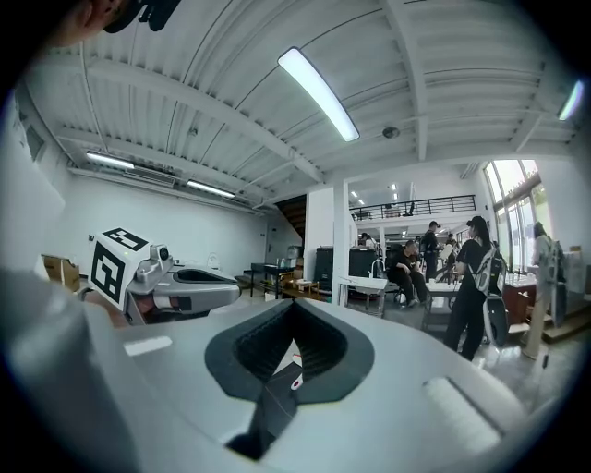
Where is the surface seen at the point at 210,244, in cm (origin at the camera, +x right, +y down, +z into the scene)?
(-275.4, 41.0, 406.7)

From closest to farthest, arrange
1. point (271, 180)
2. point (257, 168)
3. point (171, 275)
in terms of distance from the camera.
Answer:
point (171, 275), point (257, 168), point (271, 180)

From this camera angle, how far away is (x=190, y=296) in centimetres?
12.3

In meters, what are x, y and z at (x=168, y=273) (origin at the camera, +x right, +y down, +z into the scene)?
(-0.166, 0.055, 0.141)

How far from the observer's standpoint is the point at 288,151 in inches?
81.78

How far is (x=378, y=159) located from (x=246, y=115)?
2238mm

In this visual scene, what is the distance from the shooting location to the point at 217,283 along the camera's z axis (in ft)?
0.515

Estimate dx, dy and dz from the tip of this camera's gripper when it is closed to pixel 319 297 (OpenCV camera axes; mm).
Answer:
(434, 1178, 2324)

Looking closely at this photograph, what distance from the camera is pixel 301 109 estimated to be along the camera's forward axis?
137.5 cm

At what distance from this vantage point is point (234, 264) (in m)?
4.639

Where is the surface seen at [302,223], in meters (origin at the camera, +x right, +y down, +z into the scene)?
(0.207, -0.275, 4.479)

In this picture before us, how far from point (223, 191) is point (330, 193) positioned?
9.086 ft

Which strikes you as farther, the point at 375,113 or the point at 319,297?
the point at 319,297

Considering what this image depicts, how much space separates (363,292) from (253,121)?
2914 mm

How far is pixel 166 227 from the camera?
311.7cm

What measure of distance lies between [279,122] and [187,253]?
4160 mm

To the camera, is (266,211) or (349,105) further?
(266,211)

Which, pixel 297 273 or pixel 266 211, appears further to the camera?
pixel 266 211

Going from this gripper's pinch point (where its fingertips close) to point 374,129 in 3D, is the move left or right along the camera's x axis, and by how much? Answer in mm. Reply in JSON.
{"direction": "right", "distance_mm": 1082}

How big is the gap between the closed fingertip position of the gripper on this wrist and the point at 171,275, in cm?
15.5

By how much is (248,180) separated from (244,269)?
10.520ft

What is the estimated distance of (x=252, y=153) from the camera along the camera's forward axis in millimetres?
2272

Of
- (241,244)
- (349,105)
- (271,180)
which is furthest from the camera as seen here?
(241,244)

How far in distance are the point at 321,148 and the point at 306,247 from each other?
201.0 cm

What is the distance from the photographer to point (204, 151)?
2102 millimetres

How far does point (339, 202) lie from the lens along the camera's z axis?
2552mm

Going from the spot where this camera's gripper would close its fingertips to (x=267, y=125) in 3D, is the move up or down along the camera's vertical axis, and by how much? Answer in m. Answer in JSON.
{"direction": "up", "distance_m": 1.522}
